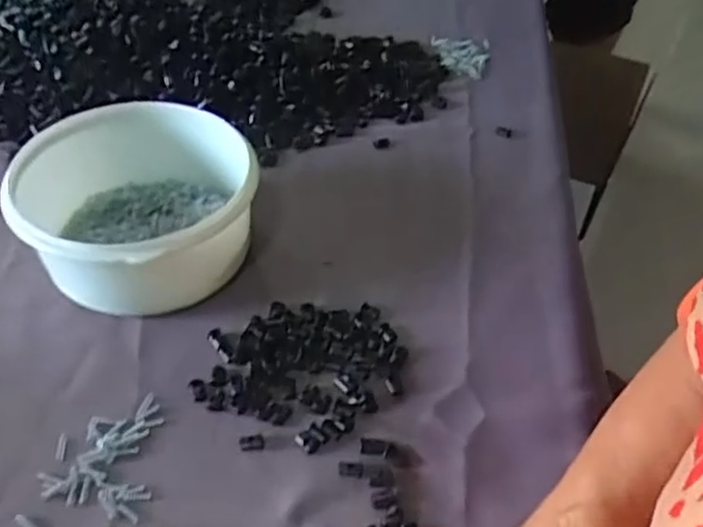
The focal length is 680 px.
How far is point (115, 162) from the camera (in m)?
0.45
